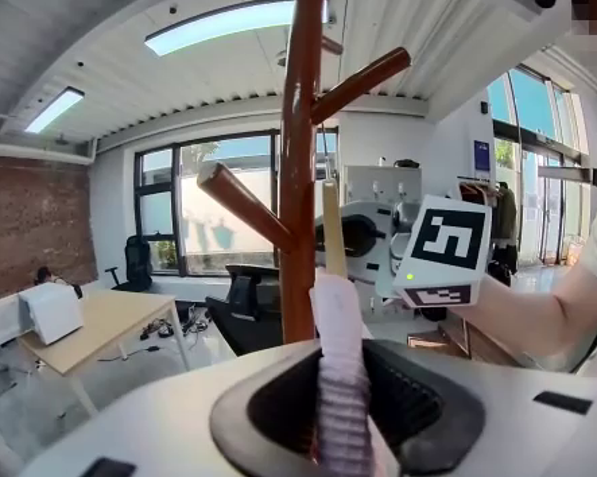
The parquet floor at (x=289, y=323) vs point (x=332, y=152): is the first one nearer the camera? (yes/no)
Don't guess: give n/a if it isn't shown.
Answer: n/a
How far is point (x=243, y=68) from me, looking through this camera? Measure in meters.
Answer: 1.80
Give the depth of the garment at (x=344, y=346) relative to the camera. Measure in meters. Don't guess: give n/a if it isn't shown.
Answer: 0.08
Compute the norm of the vector from point (x=368, y=275) to point (x=492, y=178). Measure in meters.
Answer: 3.47
